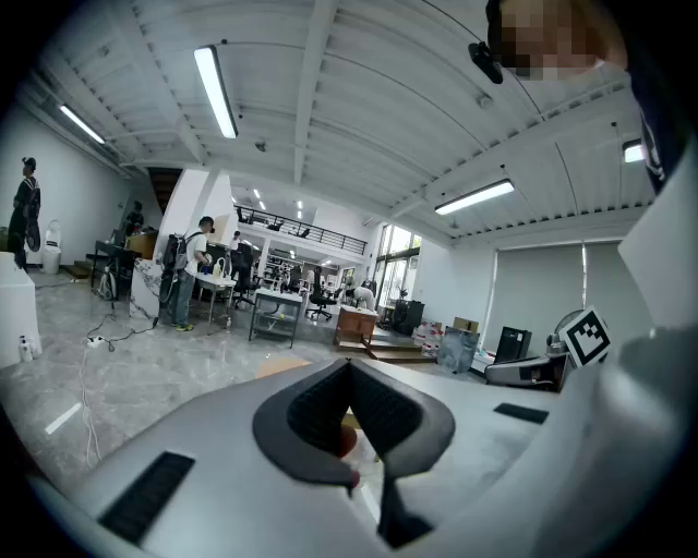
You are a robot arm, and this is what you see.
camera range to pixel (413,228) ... 3.3 metres
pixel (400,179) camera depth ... 2.2 metres
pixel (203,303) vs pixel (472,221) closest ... pixel (203,303)
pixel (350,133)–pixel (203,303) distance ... 3.4 metres
